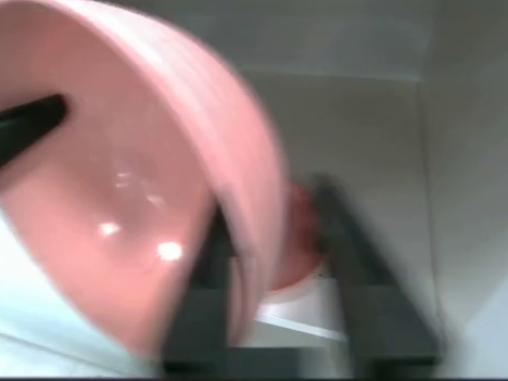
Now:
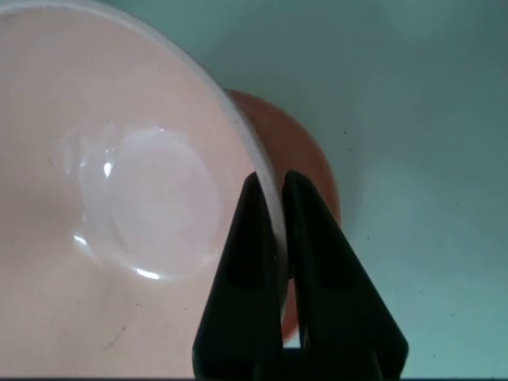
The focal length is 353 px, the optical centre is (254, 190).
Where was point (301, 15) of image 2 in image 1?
[325, 146]
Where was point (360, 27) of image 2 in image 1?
[352, 154]
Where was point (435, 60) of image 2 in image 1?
[383, 169]
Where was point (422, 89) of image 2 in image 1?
[377, 180]
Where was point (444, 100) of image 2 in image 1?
[386, 185]
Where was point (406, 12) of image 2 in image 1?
[372, 149]
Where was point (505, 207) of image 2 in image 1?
[407, 225]
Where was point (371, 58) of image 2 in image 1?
[356, 166]
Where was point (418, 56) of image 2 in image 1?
[376, 167]
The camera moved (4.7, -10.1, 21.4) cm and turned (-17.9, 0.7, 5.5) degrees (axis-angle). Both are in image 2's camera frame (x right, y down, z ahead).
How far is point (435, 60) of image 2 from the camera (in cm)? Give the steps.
Same point in image 1: (383, 169)
Lens distortion: small
Without the rotation = (383, 169) rotated by (17.9, -0.7, -5.5) degrees = (379, 39)
Shift in x = 379 − 435 = -56 px
Pixels from centre = 379 − 254 = 125 px
Depth = (focal length × move right − pixels from centre × move ahead) ÷ shift = (353 × 4.7 − 125 × 21.4) ÷ (-56) = (1659.1 − 2675) ÷ (-56) = -1015.9 ÷ (-56) = 18.1 cm
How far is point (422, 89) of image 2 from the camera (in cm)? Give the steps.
Same point in image 1: (377, 180)
Lens distortion: small
Without the rotation = (377, 180) rotated by (17.9, -0.7, -5.5) degrees = (373, 53)
Shift in x = 373 − 422 = -49 px
Pixels from centre = 373 − 254 = 119 px
Depth = (focal length × move right − pixels from centre × move ahead) ÷ shift = (353 × 4.7 − 119 × 21.4) ÷ (-49) = (1659.1 − 2546.6) ÷ (-49) = -887.5 ÷ (-49) = 18.1 cm
